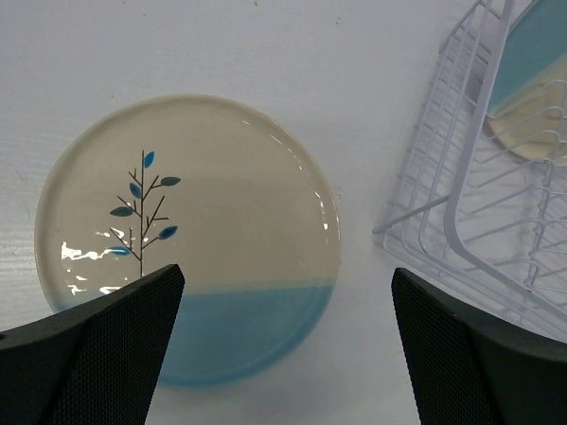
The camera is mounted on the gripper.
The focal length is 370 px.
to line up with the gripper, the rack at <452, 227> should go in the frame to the left.
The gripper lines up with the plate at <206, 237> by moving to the left.
